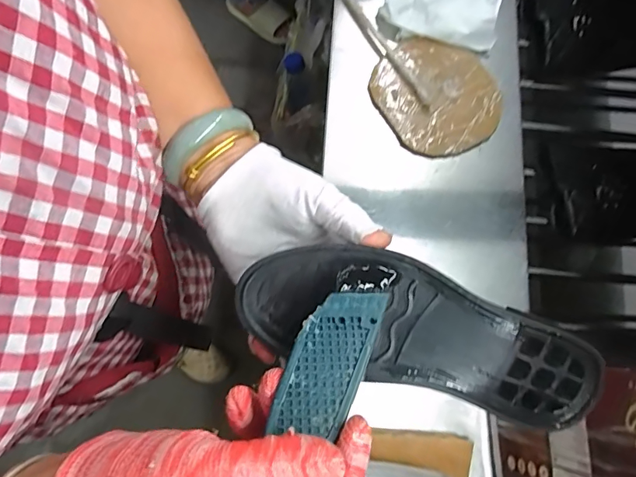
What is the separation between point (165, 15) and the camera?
311 millimetres

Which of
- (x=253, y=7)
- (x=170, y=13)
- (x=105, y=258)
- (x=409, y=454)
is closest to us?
(x=105, y=258)

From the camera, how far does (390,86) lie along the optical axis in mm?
550

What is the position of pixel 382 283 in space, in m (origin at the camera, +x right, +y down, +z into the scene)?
(0.034, 0.024, 0.241)

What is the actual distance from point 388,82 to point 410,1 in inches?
4.35

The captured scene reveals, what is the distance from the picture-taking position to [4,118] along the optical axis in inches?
7.25

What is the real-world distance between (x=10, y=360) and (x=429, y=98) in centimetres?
49.3

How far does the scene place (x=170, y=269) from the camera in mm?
404

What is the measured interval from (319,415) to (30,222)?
6.15 inches

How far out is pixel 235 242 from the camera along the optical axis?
0.28 metres

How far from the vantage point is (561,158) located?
0.61 metres

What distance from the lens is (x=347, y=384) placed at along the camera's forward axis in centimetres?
21.5

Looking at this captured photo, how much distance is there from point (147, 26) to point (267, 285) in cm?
19.3

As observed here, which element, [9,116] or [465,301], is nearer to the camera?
[9,116]

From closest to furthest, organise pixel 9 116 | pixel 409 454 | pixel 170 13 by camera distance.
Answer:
1. pixel 9 116
2. pixel 170 13
3. pixel 409 454

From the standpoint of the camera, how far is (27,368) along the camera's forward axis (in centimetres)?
20.8

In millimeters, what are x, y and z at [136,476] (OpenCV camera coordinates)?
(-73, 96, 182)

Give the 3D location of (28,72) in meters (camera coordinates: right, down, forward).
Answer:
(-0.119, -0.068, 0.186)

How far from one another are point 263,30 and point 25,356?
1.36 metres

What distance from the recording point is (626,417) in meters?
0.31

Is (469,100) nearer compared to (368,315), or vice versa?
(368,315)

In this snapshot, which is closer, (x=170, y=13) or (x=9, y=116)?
(x=9, y=116)

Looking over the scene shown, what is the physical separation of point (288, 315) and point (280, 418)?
2.74 inches
